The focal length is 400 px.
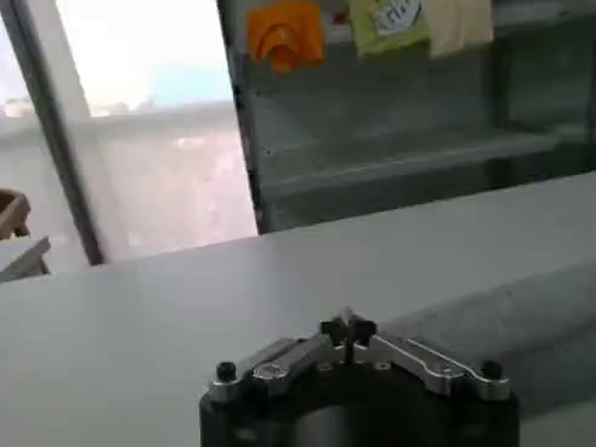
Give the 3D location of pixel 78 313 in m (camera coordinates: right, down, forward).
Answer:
(-0.218, 0.090, 0.410)

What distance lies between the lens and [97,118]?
154.8 cm

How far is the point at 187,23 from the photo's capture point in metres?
1.46

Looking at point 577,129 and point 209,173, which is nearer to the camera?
point 577,129

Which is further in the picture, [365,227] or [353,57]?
[353,57]

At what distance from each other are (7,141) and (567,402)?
1868mm

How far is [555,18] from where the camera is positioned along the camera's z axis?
1071 mm

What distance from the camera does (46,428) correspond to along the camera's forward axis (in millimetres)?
267

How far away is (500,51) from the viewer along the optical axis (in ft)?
4.48

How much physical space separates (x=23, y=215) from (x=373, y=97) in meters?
1.20

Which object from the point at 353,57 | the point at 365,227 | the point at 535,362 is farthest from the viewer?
the point at 353,57

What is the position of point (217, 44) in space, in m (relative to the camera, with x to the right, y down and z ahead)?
(-0.287, -0.647, 1.471)

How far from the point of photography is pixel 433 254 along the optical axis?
1.368 ft

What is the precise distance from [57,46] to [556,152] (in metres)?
1.73

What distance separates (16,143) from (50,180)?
0.553ft

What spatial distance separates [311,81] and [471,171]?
2.288ft

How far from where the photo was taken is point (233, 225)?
170.1cm

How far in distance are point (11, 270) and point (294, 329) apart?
0.47 metres

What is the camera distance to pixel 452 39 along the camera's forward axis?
40.09 inches

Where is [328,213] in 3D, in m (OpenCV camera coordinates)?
(0.115, -0.038, 1.481)

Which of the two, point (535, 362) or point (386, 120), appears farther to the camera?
point (386, 120)

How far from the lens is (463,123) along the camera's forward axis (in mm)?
1486

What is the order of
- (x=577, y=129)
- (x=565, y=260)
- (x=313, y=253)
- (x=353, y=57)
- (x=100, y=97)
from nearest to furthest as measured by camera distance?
(x=565, y=260), (x=313, y=253), (x=577, y=129), (x=353, y=57), (x=100, y=97)
